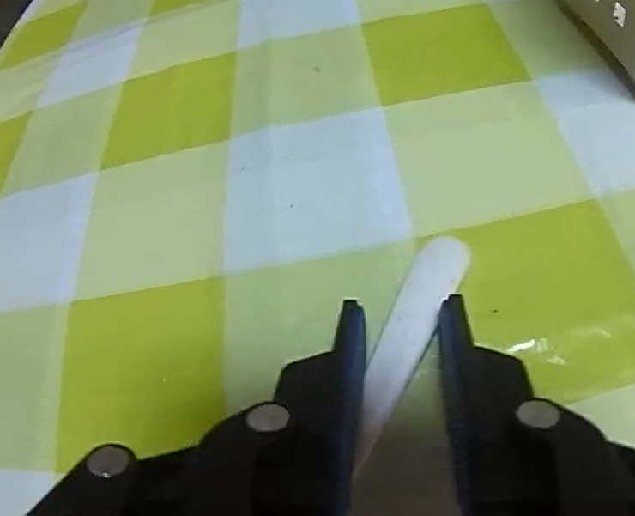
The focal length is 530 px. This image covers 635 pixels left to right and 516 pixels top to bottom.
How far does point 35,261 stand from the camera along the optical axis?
17.7 centimetres

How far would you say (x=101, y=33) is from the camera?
0.26m

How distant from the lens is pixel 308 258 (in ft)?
0.50

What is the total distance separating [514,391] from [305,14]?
0.20 meters

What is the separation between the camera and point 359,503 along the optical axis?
11.3 cm

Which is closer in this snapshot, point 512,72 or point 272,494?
point 272,494

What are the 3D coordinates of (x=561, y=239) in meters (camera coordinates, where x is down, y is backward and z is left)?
(-0.004, -0.136, -0.067)

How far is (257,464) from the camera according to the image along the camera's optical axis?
0.253ft

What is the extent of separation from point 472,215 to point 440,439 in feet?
0.21

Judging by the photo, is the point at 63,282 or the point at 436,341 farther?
the point at 63,282

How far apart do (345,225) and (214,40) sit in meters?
0.13

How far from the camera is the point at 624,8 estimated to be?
0.14 m

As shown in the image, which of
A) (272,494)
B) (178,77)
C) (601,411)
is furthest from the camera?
(178,77)

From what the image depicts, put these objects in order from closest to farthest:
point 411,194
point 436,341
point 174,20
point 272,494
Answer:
1. point 272,494
2. point 436,341
3. point 411,194
4. point 174,20

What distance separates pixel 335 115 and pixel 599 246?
0.10 m

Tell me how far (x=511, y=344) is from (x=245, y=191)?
0.10 metres

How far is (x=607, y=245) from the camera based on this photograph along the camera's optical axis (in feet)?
0.43

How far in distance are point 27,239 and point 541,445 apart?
0.613 ft

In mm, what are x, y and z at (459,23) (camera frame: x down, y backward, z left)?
(-97, -199, -57)

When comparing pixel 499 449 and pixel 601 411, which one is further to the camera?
pixel 601 411

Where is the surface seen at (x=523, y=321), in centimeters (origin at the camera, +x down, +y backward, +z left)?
(1.7, -12.7, -5.1)

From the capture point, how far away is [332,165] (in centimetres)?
17.0

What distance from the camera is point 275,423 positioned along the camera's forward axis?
8.4cm
